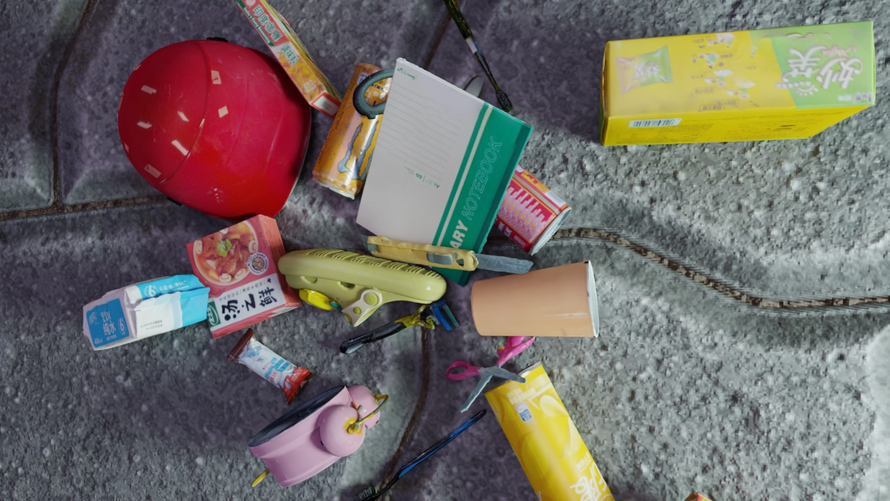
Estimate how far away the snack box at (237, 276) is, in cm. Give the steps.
Opposite edges: (226, 227), (256, 323)
Physical size parallel to the image plane: about 12.0 cm
Apparent size = sqrt((256 - 226)^2 + (323 - 227)^2) = 101 px
Focal length: about 640 px
Depth = focal length * physical size / apparent size = 640 * 12.0 / 101 = 76.0 cm
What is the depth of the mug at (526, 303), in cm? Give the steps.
Opposite edges: (471, 308), (597, 298)
Physical size parallel to the image plane: about 13.2 cm
Apparent size = sqrt((597 - 471)^2 + (308 - 298)^2) = 126 px
Depth = focal length * physical size / apparent size = 640 * 13.2 / 126 = 67.0 cm
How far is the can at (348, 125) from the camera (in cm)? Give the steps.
Opposite edges: (379, 67), (331, 190)
Physical size parallel to the image plane: about 14.9 cm
Apparent size = sqrt((379 - 331)^2 + (190 - 67)^2) = 132 px
Depth = focal length * physical size / apparent size = 640 * 14.9 / 132 = 72.2 cm
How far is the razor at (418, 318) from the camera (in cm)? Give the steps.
Opposite edges: (339, 350), (452, 312)
Physical size parallel to the image plane: about 13.5 cm
Apparent size = sqrt((452 - 339)^2 + (350 - 312)^2) = 119 px
Depth = focal length * physical size / apparent size = 640 * 13.5 / 119 = 72.6 cm
